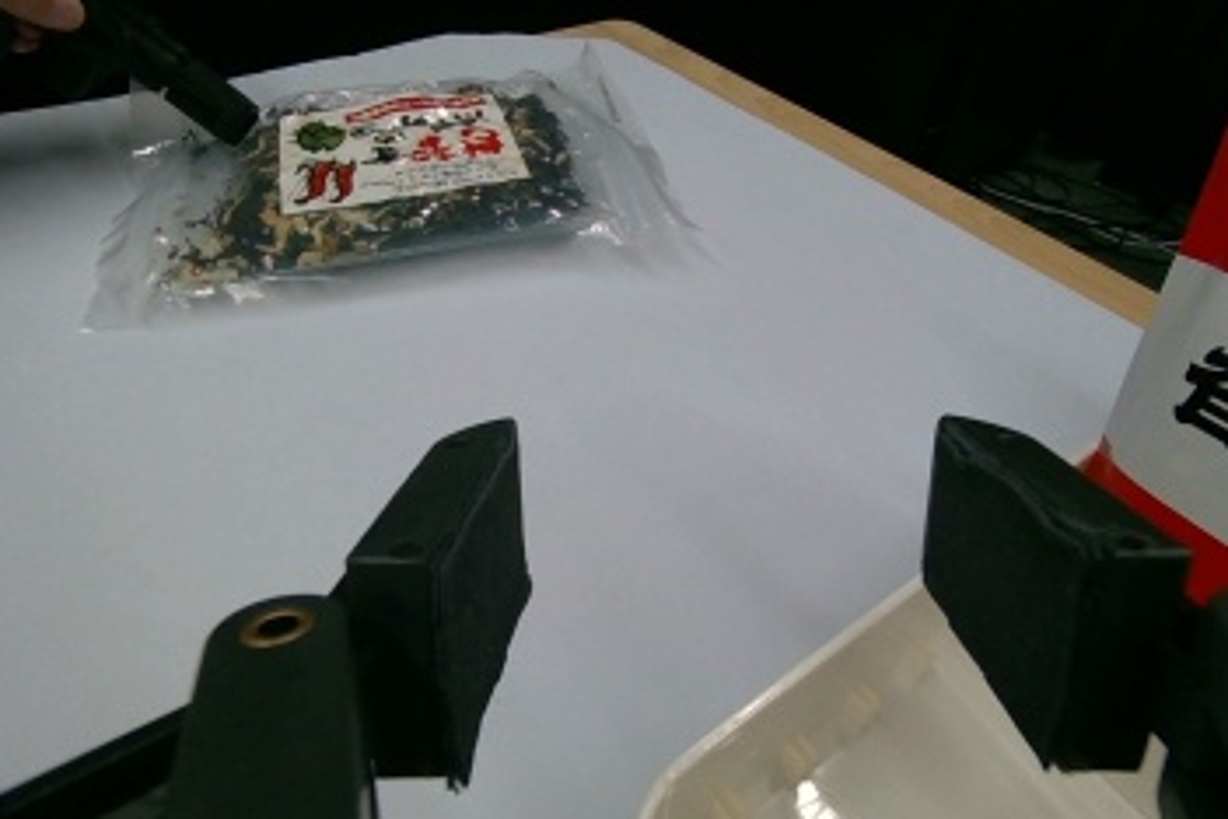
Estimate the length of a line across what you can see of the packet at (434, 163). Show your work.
Physical span: about 28.9 cm
Edges: (117, 217), (638, 130)
Span in the image = sqrt((638 - 117)^2 + (217 - 130)^2) = 528 px
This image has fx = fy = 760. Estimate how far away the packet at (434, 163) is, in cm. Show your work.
Distance from the camera = focal length * physical span / span in the image = 760 * 28.9 / 528 = 41.6 cm
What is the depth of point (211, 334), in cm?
32.8
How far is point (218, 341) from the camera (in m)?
0.325
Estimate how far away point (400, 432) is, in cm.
29.6
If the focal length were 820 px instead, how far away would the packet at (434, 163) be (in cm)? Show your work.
Distance from the camera = focal length * physical span / span in the image = 820 * 28.9 / 528 = 44.9 cm
